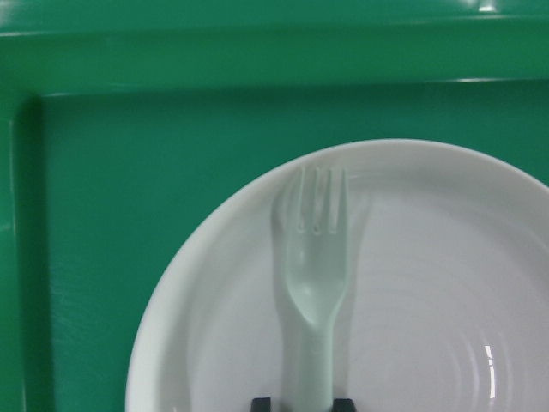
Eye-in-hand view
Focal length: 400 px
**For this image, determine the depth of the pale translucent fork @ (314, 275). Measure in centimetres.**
15.1 centimetres

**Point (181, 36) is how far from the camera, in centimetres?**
13.0 centimetres

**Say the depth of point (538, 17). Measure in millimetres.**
131 millimetres

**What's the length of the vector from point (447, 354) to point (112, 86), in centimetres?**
16.6 centimetres

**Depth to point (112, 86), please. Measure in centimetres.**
15.4 centimetres

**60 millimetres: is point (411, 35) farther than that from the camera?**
Yes

